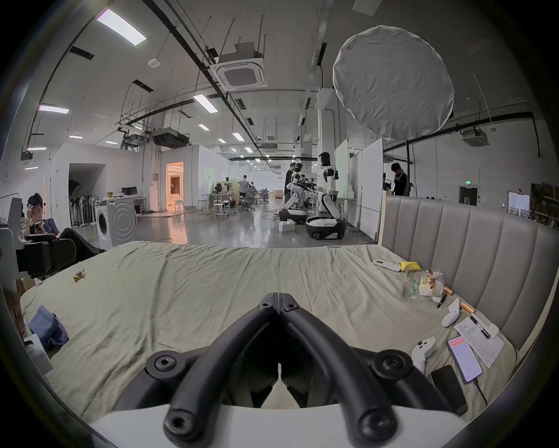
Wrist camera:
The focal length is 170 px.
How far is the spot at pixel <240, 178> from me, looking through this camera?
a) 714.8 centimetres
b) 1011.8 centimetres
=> a) 714.8 centimetres
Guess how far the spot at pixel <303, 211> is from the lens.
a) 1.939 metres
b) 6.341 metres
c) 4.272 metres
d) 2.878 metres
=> c) 4.272 metres
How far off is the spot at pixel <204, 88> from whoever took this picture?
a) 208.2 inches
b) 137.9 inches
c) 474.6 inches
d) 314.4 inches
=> b) 137.9 inches
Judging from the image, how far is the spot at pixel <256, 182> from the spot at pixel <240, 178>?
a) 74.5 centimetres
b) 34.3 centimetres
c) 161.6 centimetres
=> a) 74.5 centimetres
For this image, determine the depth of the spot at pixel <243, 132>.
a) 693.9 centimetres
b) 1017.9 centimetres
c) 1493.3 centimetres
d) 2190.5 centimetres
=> a) 693.9 centimetres
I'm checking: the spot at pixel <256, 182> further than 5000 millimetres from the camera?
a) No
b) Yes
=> b) Yes
